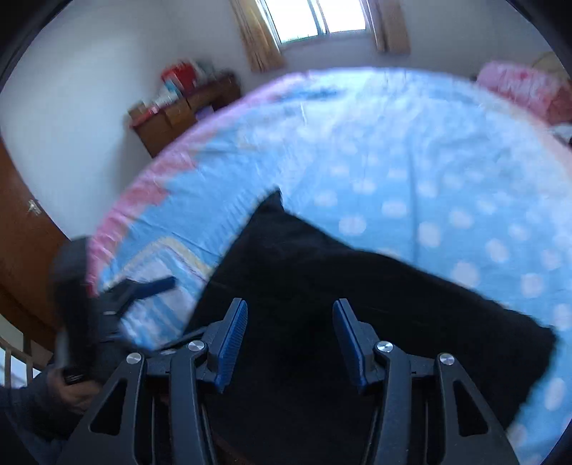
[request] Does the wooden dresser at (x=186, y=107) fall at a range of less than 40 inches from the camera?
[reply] No.
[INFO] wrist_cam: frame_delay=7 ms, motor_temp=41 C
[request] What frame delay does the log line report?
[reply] The log line reports a frame delay of 7 ms.
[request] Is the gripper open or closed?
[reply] It is open.
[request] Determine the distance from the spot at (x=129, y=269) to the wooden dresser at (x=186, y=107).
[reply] 75.3 inches.
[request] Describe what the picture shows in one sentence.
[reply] A dark piece of cloth lies on a bed with a blue polka-dot cover, with a robot gripper in the foreground and a window and wooden furniture in the background.
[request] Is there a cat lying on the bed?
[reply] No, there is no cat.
